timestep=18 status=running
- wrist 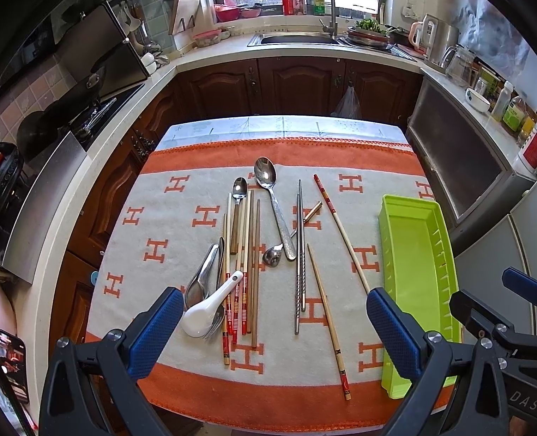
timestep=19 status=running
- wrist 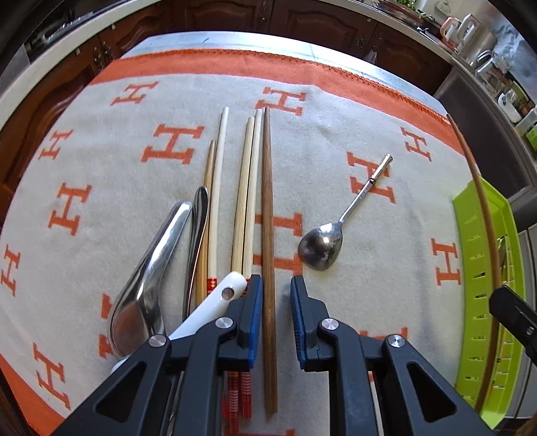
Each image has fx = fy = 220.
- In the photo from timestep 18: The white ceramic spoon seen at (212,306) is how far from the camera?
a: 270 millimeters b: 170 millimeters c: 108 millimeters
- a: 270 millimeters
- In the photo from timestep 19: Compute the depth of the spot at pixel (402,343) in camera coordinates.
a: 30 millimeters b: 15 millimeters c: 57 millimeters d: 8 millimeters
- c: 57 millimeters
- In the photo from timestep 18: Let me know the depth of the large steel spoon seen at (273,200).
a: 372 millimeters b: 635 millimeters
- a: 372 millimeters
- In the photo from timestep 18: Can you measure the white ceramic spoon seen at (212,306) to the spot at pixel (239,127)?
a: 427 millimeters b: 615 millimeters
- a: 427 millimeters
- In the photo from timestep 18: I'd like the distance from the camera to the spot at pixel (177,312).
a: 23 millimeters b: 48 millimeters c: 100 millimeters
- c: 100 millimeters
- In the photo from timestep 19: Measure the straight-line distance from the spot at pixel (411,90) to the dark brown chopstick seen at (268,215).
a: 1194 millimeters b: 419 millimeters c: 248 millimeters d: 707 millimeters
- b: 419 millimeters
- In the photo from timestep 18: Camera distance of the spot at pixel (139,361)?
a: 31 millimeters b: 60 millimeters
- b: 60 millimeters
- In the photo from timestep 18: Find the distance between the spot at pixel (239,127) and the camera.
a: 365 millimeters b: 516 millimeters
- b: 516 millimeters
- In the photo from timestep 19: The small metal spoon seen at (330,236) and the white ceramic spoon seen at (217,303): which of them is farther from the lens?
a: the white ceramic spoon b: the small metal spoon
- b: the small metal spoon
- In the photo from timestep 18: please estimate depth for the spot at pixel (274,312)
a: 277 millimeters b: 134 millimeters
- a: 277 millimeters
